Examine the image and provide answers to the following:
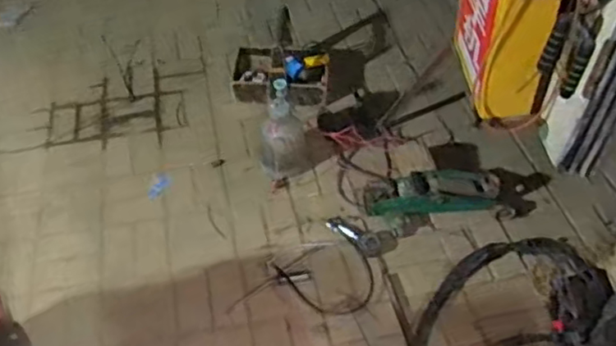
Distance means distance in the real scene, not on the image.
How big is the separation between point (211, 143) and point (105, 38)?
0.784 metres

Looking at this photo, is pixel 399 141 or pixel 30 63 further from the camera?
pixel 30 63

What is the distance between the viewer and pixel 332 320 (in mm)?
1562

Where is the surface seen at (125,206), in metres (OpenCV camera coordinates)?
(-0.560, 0.102, 1.782)

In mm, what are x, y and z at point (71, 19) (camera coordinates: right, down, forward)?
(-1042, -679, 2510)

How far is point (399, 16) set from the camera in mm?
2324

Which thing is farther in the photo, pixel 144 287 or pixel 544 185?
pixel 544 185

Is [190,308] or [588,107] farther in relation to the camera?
[190,308]

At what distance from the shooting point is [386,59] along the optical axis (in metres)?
2.173

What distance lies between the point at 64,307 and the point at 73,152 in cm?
58.2

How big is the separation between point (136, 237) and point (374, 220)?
27.33 inches

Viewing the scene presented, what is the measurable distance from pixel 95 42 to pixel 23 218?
2.973 feet

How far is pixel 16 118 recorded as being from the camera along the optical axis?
2.002 metres

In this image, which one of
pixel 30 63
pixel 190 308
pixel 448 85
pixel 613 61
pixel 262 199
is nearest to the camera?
pixel 613 61

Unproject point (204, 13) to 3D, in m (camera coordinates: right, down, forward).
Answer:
(-0.434, -0.667, 2.424)

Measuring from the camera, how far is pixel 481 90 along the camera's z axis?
154.3cm

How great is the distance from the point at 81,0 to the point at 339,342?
197.6 centimetres

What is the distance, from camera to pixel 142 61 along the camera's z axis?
2.220 metres

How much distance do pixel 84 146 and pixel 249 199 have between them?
1.991ft

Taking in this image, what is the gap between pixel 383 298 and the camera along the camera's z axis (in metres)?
1.597

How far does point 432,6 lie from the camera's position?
2.223m

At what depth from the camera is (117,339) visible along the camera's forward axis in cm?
149.5

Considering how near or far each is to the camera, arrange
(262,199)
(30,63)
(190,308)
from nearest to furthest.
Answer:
(190,308) → (262,199) → (30,63)
